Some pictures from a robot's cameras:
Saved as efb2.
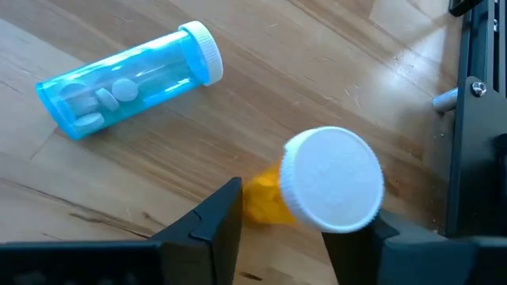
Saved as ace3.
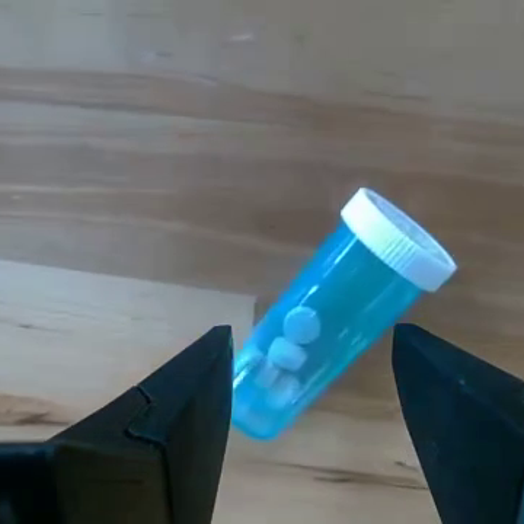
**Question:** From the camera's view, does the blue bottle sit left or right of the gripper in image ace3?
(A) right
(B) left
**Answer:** (A)

